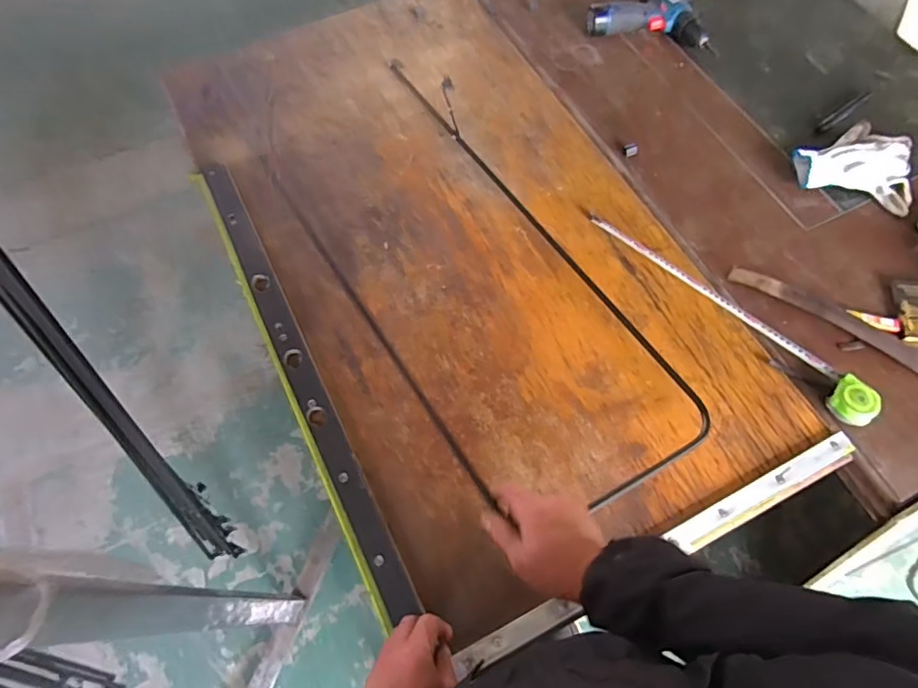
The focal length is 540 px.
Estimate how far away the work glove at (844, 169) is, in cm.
93.7
